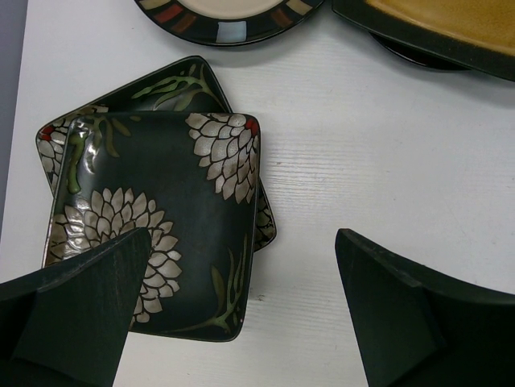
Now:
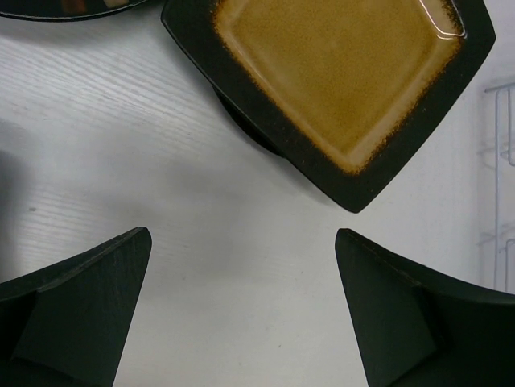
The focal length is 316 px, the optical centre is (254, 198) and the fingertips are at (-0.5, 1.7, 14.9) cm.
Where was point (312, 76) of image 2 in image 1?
[454, 2]
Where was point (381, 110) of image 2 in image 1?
out of view
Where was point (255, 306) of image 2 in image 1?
[472, 219]
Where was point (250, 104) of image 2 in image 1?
[409, 36]
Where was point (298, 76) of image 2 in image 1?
[442, 7]
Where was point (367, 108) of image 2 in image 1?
out of view
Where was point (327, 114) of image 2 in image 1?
[481, 24]
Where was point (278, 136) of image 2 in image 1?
[440, 48]
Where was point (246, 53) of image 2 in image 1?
[394, 9]
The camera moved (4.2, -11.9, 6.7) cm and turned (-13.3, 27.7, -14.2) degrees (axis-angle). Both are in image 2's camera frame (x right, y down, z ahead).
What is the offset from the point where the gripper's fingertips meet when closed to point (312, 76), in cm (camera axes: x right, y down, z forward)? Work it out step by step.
Same point in image 1: (454, 2)
Lens distortion: small
Without the rotation = (454, 2) rotated by (13.3, -27.7, 14.2) degrees = (341, -24)
Disparity in y = -24 - 76 = -100 px
Pixels from centre = -24 - 198 = -222 px
Depth = (focal length * move down - pixels from centre * move ahead) / disparity = (316 * (-11.9) - (-222) * 6.7) / (-100) = (-3760.4 - (-1487.4)) / (-100) = -2273 / (-100) = 22.7 cm
Right of the camera = (x - centre x) * depth / focal length = (312 - 254) * 22.7 / 316 = 4.2 cm
Down from the camera = (y - centre y) * depth / focal length = (76 - 198) * 22.7 / 316 = -8.8 cm
Offset = (right, down, depth) - fingertips = (4.2, -8.8, 22.7) - (-0.5, 1.7, 14.9) = (4.7, -10.5, 7.8) cm
If I closed now, would that point be between the fingertips? no
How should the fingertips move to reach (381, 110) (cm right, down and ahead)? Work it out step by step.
Same point in image 1: out of view, so can't triangulate
Depth ~ 24.8 cm
Right of the camera ~ 10.1 cm
Down from the camera ~ -7.0 cm
Offset = (right, down, depth) - fingertips = (10.1, -7.0, 24.8) - (-0.5, 1.7, 14.9) = (10.6, -8.7, 9.9) cm
If I closed now, would that point be between the fingertips? no
